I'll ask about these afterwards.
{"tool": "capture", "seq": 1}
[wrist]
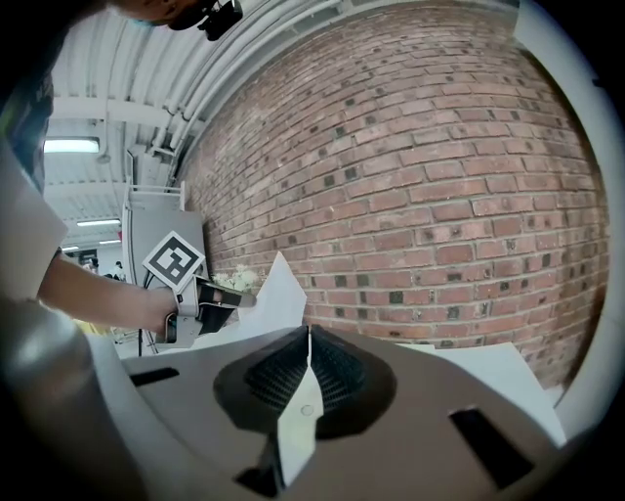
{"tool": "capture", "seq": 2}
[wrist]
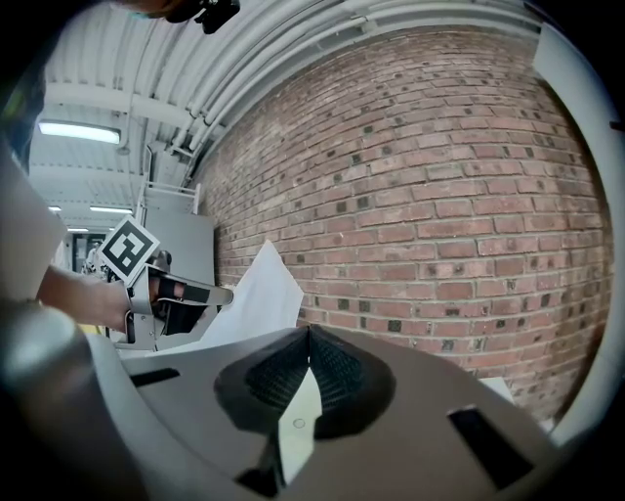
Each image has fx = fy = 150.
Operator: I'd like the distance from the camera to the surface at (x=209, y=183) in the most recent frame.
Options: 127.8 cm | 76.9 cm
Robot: 127.8 cm
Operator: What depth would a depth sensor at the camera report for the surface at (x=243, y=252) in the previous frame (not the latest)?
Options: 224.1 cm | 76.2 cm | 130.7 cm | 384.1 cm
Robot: 76.2 cm
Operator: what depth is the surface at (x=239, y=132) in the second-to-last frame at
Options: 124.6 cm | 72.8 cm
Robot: 72.8 cm
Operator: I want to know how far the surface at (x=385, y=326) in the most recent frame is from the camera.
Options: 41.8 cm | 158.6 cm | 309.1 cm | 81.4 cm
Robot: 41.8 cm
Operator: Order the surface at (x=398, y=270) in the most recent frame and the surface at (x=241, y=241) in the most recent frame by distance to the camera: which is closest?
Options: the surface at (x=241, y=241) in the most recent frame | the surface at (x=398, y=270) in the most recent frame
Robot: the surface at (x=398, y=270) in the most recent frame
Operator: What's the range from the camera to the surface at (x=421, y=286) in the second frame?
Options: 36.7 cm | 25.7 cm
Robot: 36.7 cm
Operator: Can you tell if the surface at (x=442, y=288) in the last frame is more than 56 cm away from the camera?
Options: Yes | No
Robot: No
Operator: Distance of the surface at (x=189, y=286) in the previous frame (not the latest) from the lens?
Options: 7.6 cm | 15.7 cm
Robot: 15.7 cm
